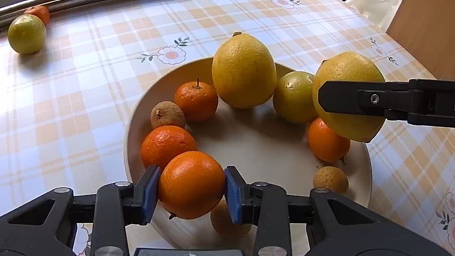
Suppose a radar at the camera lens pinged once. Would the echo off the orange located at x=192, y=180 arrive before the echo off the yellow-green fruit located at x=244, y=67? Yes
Answer true or false: the orange located at x=192, y=180 would be the shorter one if set beside the yellow-green fruit located at x=244, y=67. True
A list sorted from nearest to farthest from the camera puts the orange located at x=192, y=180 before the yellow-green fruit located at x=244, y=67. Is that order correct or wrong? Correct
